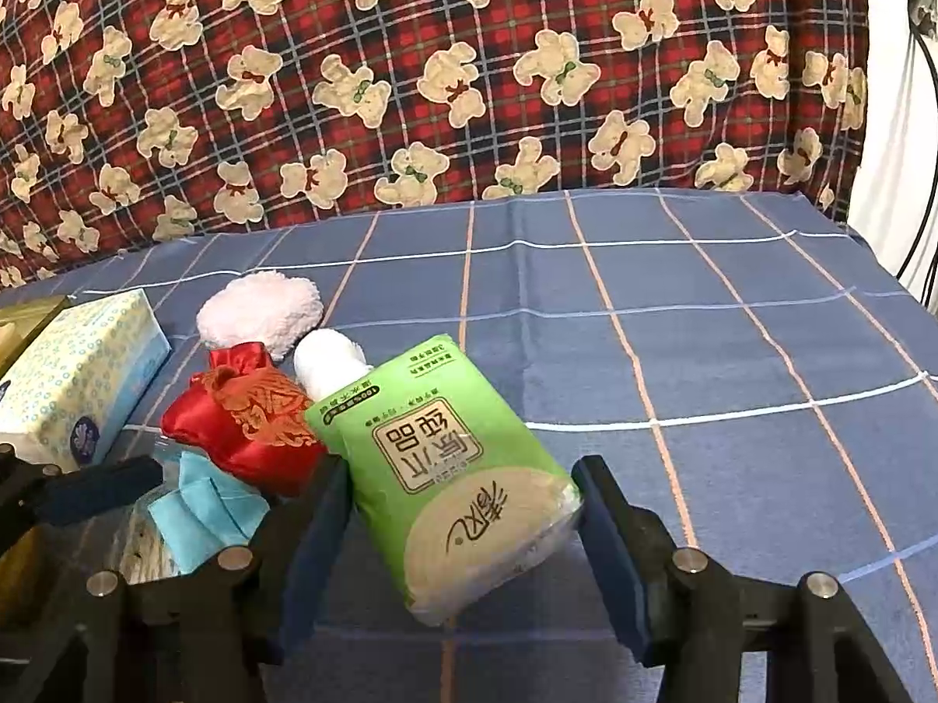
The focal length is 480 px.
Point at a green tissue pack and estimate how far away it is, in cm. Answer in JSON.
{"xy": [463, 502], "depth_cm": 10.6}
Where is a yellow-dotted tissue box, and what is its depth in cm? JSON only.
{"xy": [62, 403], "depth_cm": 18.2}
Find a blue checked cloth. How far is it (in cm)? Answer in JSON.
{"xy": [766, 393], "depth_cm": 20.1}
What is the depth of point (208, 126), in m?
0.389
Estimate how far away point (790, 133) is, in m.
0.373
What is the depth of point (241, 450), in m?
0.149
